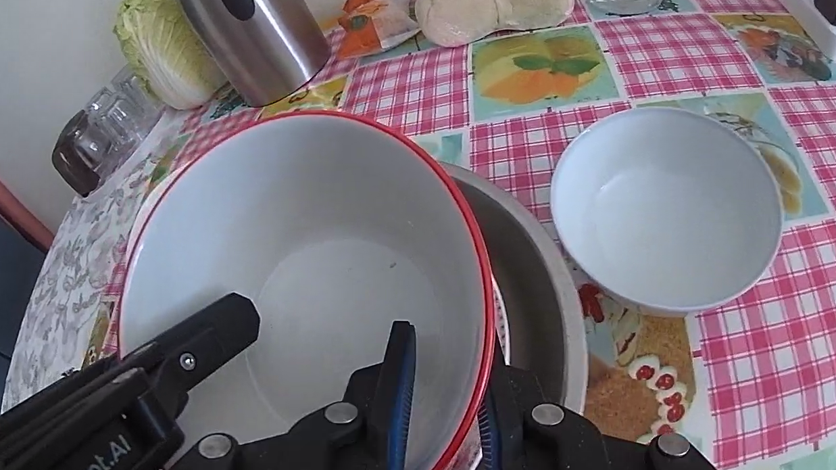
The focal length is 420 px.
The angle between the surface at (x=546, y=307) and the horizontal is 23 degrees.
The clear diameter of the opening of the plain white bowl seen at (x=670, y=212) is 4.1 inches.
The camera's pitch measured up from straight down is 38 degrees.
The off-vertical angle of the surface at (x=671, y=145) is 41 degrees.
